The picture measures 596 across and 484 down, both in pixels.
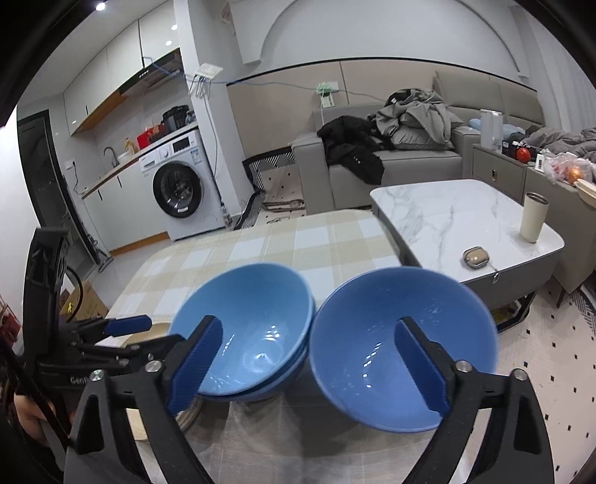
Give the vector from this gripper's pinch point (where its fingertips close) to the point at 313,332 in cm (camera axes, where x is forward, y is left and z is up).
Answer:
(8.0, -0.3, -3.6)

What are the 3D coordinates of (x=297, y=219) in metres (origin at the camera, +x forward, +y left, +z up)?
(0.645, 0.033, 0.104)

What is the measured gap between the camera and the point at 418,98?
53.61 inches

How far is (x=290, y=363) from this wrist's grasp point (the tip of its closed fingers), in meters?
0.09

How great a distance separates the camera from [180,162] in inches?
62.62

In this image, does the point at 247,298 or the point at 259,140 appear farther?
the point at 259,140

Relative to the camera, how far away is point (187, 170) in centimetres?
163.0

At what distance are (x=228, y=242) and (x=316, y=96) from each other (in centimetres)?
197.2

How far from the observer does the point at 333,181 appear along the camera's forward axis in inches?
61.63

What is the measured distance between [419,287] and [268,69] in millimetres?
2427

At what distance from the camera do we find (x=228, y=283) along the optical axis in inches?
11.89

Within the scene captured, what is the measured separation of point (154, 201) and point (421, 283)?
244.3 cm

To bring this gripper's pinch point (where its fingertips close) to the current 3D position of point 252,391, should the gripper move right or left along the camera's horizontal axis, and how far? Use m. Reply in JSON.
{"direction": "left", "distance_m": 0.050}

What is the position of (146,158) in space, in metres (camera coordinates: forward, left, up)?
(1.554, 1.498, 0.906)

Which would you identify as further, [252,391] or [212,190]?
[212,190]

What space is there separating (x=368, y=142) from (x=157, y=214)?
213.5 cm

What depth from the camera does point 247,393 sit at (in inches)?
6.60

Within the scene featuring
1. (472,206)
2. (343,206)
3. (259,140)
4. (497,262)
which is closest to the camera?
(497,262)

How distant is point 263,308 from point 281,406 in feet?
0.44

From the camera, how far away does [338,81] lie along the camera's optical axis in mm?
1732

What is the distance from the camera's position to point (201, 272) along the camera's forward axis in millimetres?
524

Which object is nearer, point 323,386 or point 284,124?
point 323,386

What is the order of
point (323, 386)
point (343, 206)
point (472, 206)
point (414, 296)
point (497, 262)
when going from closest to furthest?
point (323, 386)
point (414, 296)
point (497, 262)
point (472, 206)
point (343, 206)

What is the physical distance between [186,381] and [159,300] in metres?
0.51

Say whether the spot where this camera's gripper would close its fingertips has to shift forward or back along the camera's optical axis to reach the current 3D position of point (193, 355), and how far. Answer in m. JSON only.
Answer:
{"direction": "back", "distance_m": 0.053}

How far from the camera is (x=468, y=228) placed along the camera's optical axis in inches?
23.84

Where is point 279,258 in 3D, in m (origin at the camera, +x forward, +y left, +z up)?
(0.504, 0.065, -0.005)
